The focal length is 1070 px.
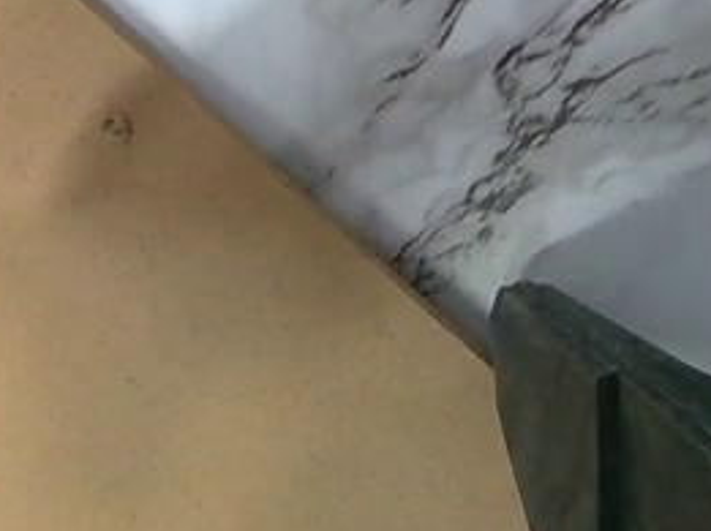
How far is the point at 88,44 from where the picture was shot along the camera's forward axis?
0.520 ft

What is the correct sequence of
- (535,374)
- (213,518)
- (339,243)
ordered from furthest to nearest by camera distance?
1. (213,518)
2. (339,243)
3. (535,374)

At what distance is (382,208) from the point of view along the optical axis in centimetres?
15.7

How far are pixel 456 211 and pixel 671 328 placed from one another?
33 mm

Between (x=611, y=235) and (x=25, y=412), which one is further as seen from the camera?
(x=25, y=412)

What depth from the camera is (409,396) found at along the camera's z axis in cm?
16.6

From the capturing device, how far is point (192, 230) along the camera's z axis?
0.544 ft

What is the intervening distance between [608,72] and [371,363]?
0.056m

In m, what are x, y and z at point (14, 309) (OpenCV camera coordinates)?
(-0.059, 0.008, 0.181)

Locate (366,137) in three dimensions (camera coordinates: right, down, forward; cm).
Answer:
(0.1, -1.8, 15.4)

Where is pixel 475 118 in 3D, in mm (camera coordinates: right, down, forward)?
(16, -20, 148)

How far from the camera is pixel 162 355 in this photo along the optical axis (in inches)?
6.94

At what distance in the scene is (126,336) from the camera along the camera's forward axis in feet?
0.580

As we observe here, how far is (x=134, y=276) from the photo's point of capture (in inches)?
6.77

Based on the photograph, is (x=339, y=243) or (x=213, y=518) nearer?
(x=339, y=243)

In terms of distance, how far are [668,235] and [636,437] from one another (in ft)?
0.160

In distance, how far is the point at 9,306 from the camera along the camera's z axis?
18.1 cm

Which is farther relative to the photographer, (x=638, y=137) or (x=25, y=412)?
(x=25, y=412)

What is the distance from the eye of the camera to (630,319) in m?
0.152

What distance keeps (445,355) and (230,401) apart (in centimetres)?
3.8

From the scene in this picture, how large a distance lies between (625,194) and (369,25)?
4.1 cm

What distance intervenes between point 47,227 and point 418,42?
0.228ft

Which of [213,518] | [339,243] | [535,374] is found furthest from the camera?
[213,518]
